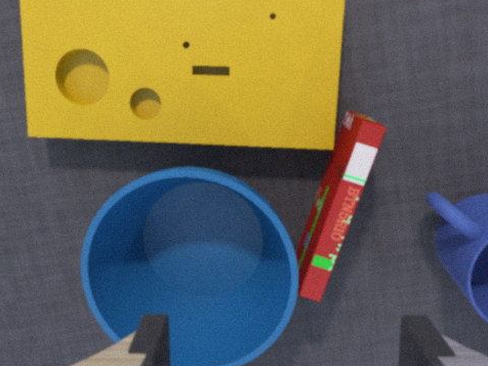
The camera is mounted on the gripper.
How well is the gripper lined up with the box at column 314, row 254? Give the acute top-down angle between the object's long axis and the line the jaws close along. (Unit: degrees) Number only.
72
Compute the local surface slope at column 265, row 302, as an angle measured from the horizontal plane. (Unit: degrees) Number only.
72
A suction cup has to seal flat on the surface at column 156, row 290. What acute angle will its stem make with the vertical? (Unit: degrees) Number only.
64
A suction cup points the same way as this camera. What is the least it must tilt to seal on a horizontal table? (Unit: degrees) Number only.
15
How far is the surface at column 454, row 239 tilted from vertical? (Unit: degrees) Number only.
2
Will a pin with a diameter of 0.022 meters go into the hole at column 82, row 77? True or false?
true
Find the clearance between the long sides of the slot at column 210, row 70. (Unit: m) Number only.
0.006
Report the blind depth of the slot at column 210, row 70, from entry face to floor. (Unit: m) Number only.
0.011
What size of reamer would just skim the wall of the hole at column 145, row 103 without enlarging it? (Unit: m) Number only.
0.022
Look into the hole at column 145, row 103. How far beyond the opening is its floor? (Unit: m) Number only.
0.009
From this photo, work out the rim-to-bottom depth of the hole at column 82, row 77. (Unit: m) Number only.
0.011
